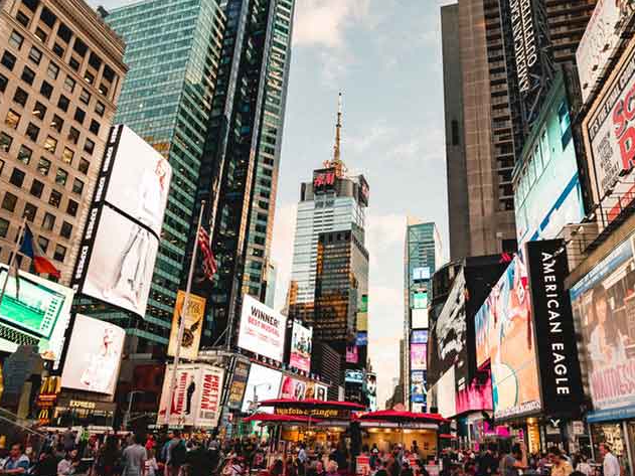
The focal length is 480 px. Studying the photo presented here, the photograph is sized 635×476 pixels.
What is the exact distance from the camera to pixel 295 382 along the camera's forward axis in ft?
264

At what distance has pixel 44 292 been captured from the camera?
43518 mm

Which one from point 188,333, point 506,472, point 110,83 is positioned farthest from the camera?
point 110,83

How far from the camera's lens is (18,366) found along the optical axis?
40603 mm

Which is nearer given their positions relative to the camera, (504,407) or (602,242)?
(602,242)

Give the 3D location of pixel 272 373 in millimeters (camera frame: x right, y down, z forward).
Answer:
(-6084, 19620, 71729)

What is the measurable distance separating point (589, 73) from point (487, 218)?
5319 centimetres

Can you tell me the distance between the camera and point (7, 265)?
46.5m

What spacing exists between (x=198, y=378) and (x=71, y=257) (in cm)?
1985

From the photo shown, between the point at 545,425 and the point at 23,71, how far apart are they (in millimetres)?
59863

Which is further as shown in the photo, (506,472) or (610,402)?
(610,402)

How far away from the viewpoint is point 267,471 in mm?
16002

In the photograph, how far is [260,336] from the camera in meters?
69.0

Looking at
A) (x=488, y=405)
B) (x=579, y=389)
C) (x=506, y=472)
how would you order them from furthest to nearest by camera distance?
(x=488, y=405)
(x=579, y=389)
(x=506, y=472)

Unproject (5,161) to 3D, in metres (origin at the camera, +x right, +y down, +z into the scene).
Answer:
(-30.67, -7.76, 52.10)

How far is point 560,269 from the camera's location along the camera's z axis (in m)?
22.2

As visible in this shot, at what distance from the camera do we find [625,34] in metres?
18.2

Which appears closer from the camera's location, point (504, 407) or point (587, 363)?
point (587, 363)

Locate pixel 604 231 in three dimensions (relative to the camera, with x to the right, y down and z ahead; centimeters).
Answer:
(1101, -22, 1708)

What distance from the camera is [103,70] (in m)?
66.2

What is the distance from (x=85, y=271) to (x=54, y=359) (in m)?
10.6

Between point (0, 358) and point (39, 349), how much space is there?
2.80 m

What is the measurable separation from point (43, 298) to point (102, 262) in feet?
20.1
